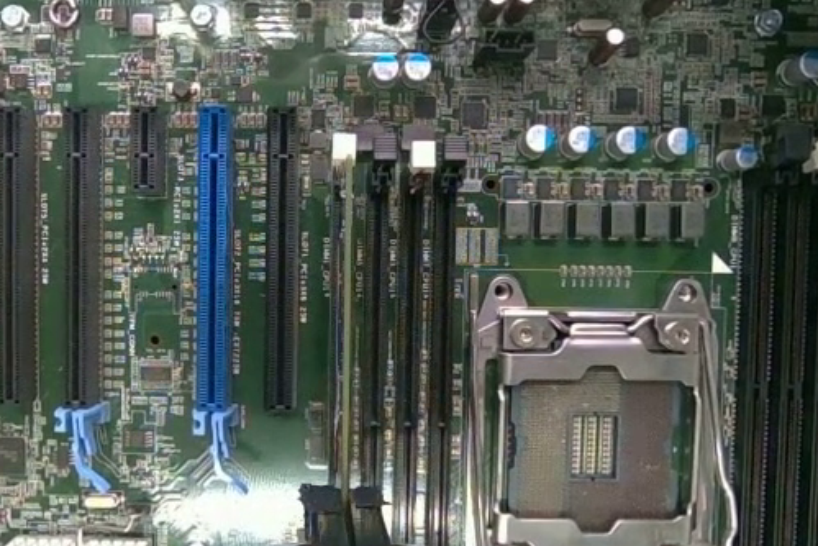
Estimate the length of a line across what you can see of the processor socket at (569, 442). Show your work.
Real span ≈ 7.8 cm
Edge pixels: (468, 441), (723, 446)
Apparent span = √((723 − 468)² + (446 − 441)²) = 255 px
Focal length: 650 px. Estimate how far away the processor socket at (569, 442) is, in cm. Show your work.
Distance from the camera = focal length × real span ÷ apparent span = 650 × 7.8 ÷ 255 = 19.9 cm
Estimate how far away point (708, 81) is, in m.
0.195
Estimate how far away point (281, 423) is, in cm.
20.1
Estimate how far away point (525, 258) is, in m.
0.197
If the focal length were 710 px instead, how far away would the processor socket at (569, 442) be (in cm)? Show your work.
Distance from the camera = focal length × real span ÷ apparent span = 710 × 7.8 ÷ 255 = 21.7 cm
